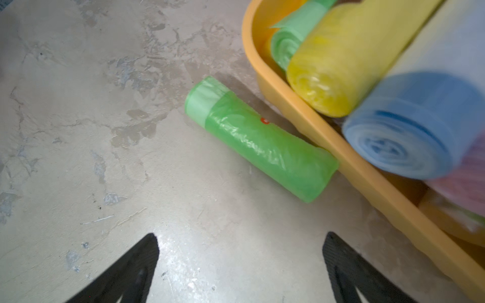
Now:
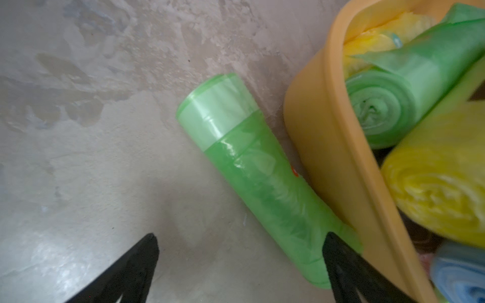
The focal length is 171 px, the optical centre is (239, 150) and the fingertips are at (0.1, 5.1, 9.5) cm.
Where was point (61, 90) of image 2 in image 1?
[138, 124]
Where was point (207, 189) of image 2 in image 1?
[219, 155]
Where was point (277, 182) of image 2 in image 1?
[248, 130]
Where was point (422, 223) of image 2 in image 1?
[325, 113]
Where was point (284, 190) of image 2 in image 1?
[254, 134]
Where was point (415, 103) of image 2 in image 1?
[299, 38]
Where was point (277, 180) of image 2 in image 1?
[247, 129]
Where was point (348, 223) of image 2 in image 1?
[319, 146]
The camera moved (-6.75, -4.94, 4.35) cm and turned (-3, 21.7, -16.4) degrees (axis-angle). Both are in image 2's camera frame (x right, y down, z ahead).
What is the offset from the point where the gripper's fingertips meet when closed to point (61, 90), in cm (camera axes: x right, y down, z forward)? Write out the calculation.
Match in image 1: (138, 124)
Lens distortion: small
Without the rotation = (138, 124) rotated by (3, -21.7, 16.4) degrees = (37, 52)
Parallax in y = 52 − 90 = -38 px
Pixels from centre = 52 − 150 = -98 px
Depth = (focal length × move down − pixels from centre × move ahead) / parallax = (171 × (-4.94) − (-98) × 4.35) / (-38) = (-844.74 − (-426.3)) / (-38) = -418.44 / (-38) = 11.0 cm
Right of the camera ≈ -11.5 cm
Down from the camera ≈ -3.6 cm
Offset = (right, down, depth) − fingertips = (-11.5, -3.6, 11.0) − (0.1, 5.1, 9.5) = (-11.6, -8.7, 1.5) cm
Is that point where the fingertips would close? no
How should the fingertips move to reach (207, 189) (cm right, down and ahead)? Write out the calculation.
Match in image 1: (219, 155)
Lens distortion: small
Without the rotation = (219, 155) rotated by (3, -21.7, 16.4) degrees = (148, 129)
Parallax in y = 129 − 189 = -60 px
Pixels from centre = 129 − 150 = -21 px
Depth = (focal length × move down − pixels from centre × move ahead) / parallax = (171 × (-4.94) − (-21) × 4.35) / (-60) = (-844.74 − (-91.35)) / (-60) = -753.39 / (-60) = 12.6 cm
Right of the camera ≈ -2.4 cm
Down from the camera ≈ 2.7 cm
Offset = (right, down, depth) − fingertips = (-2.4, 2.7, 12.6) − (0.1, 5.1, 9.5) = (-2.5, -2.4, 3.1) cm
Is that point where the fingertips would close? no
